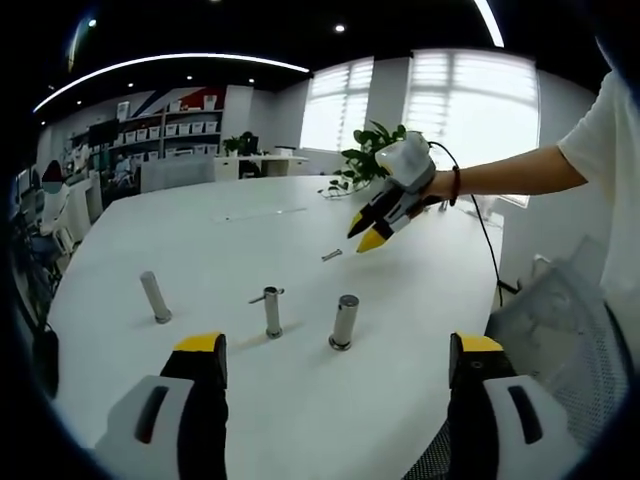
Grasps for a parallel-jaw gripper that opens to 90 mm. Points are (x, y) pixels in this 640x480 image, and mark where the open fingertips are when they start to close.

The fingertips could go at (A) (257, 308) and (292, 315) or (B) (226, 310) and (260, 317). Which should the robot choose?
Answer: A

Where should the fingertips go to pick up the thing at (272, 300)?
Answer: [[249, 326], [286, 303]]

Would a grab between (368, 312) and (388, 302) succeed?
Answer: No

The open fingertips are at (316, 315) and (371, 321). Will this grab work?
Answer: Yes

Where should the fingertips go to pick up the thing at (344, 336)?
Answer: [[331, 328], [357, 317]]

